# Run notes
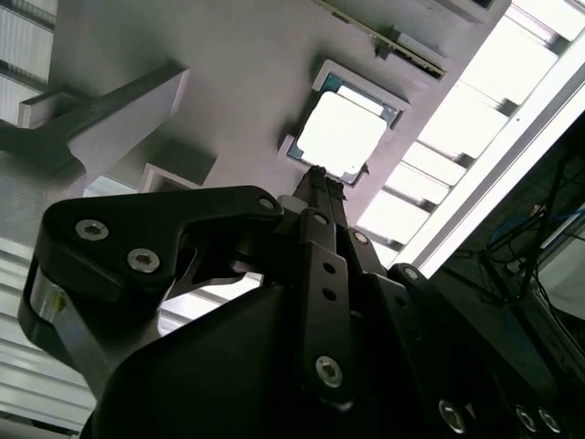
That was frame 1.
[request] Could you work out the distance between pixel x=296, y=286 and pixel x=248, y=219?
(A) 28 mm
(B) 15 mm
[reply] A
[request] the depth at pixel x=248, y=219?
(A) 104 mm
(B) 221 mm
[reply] A
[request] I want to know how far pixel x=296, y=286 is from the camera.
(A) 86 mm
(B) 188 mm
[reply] A
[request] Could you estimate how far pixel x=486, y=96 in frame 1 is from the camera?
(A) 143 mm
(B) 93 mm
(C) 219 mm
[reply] C
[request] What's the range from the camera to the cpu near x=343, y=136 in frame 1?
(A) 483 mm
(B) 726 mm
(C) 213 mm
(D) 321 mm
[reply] C
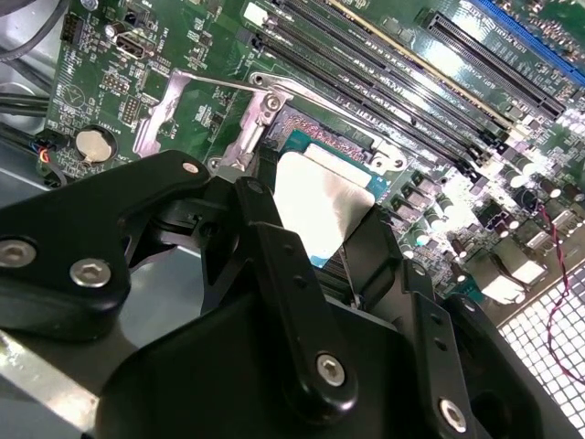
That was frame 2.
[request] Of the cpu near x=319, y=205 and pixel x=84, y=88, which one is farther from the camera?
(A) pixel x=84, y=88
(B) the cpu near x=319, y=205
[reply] A
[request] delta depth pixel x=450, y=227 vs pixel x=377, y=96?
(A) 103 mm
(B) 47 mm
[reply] B
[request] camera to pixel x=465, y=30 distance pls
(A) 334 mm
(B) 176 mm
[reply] B
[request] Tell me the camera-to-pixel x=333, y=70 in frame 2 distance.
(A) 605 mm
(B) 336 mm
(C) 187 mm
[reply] C
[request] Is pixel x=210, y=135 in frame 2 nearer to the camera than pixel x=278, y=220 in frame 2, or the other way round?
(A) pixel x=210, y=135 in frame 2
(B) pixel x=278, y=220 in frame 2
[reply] B
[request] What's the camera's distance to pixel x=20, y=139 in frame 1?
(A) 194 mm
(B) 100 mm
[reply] B
